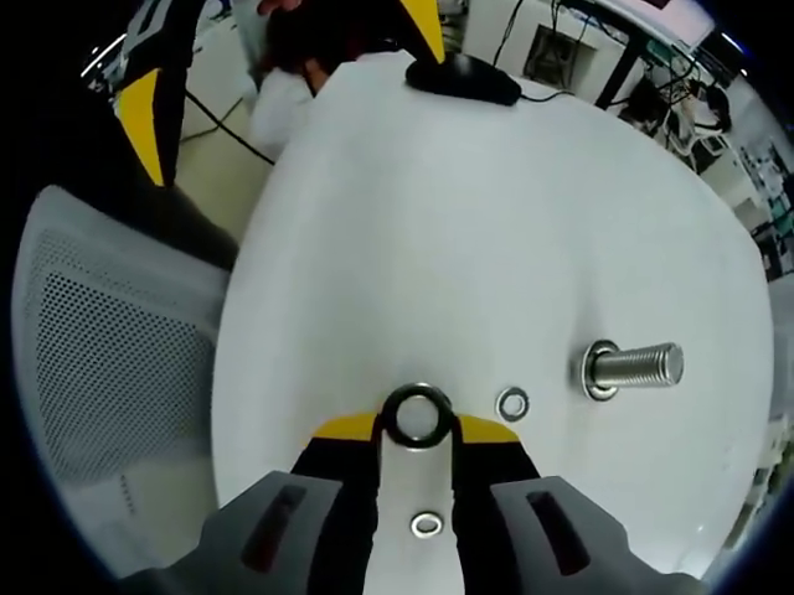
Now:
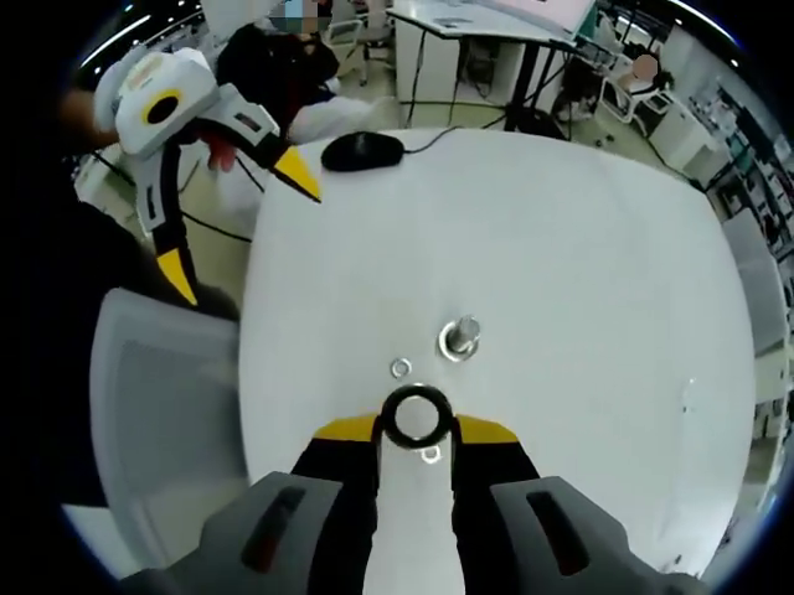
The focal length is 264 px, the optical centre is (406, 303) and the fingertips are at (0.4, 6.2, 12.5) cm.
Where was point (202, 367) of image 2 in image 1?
[164, 330]
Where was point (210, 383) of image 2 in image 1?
[176, 356]
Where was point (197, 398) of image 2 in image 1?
[153, 375]
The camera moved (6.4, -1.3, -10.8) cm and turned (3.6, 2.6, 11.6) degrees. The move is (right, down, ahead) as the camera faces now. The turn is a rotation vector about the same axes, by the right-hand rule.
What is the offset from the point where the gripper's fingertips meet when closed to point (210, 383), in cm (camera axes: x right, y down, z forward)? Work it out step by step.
Match in image 1: (176, 356)
Lens distortion: too large to triangulate
Estimated depth: about 22.4 cm
Right of the camera: about -21.8 cm
Down from the camera: about 8.9 cm
Offset = (right, down, depth) - fingertips = (-21.8, 8.9, 22.4) - (0.4, 6.2, 12.5) = (-22.2, 2.7, 9.9) cm
Between the fingers? no
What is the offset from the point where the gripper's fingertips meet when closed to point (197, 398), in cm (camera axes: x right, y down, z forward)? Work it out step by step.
Match in image 1: (153, 375)
Lens distortion: too large to triangulate
Estimated depth: about 21.0 cm
Right of the camera: about -23.0 cm
Down from the camera: about 10.5 cm
Offset = (right, down, depth) - fingertips = (-23.0, 10.5, 21.0) - (0.4, 6.2, 12.5) = (-23.4, 4.3, 8.5) cm
Between the fingers? no
